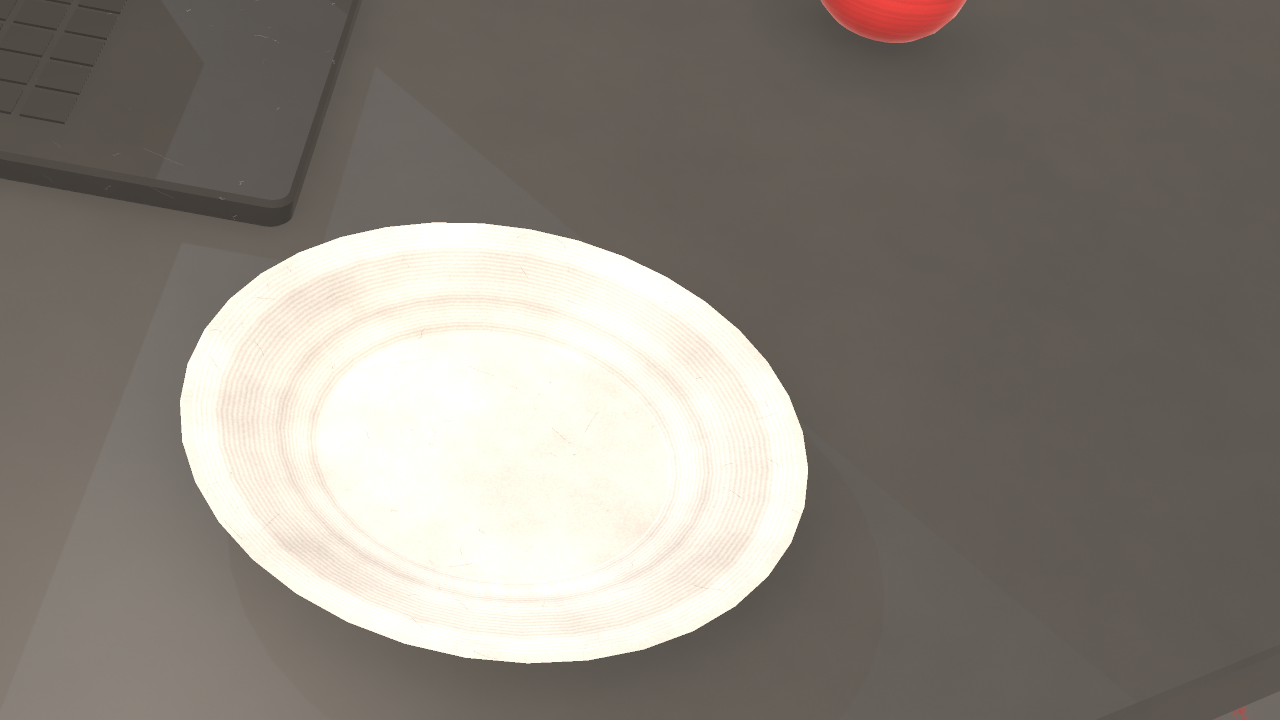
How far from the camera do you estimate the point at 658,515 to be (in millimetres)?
611

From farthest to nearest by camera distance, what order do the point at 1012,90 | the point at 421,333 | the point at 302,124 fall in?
the point at 1012,90, the point at 302,124, the point at 421,333

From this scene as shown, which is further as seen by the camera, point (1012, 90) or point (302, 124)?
point (1012, 90)

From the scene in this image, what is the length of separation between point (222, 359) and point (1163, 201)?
40.7cm

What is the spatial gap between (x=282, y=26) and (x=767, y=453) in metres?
0.279

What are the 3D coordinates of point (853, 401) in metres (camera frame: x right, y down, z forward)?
(0.074, 0.014, 0.677)

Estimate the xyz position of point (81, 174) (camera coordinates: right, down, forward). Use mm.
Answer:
(-194, -64, 676)

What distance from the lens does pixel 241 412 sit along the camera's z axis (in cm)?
59.9

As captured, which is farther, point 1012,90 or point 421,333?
point 1012,90

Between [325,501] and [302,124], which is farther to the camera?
[302,124]

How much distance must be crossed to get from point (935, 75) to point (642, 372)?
267 millimetres

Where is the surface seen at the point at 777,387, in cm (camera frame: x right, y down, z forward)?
(4.6, 0.9, 64.7)

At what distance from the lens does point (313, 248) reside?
65.6cm

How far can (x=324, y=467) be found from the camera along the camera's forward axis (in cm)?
60.0

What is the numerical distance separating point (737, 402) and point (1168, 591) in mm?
153

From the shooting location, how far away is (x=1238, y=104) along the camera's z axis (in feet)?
2.894

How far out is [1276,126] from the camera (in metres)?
0.874

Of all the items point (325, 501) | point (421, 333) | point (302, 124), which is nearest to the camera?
point (325, 501)

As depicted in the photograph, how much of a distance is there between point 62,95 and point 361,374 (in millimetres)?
168

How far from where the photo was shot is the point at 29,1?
743mm

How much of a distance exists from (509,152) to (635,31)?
0.114 meters

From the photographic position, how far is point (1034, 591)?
623 mm

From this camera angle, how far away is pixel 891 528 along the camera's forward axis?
63.3cm
